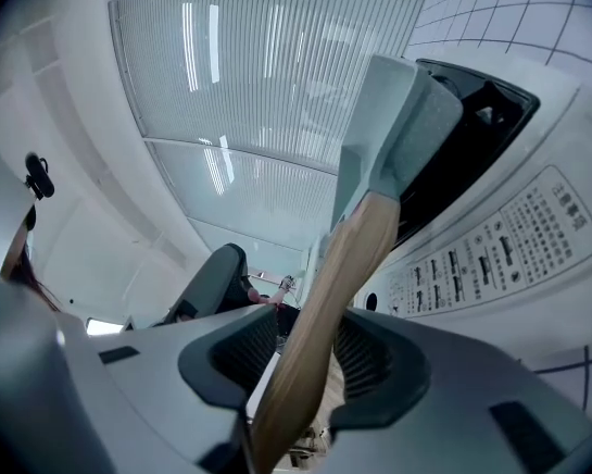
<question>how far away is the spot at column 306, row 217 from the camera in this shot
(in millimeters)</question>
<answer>1325</answer>
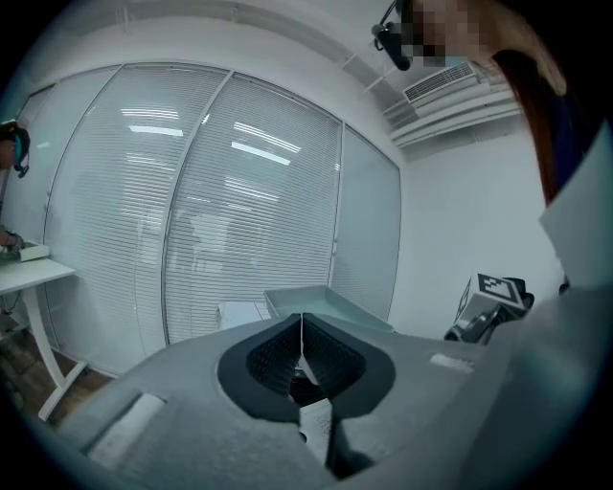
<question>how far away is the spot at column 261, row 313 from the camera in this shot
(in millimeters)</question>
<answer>634</answer>
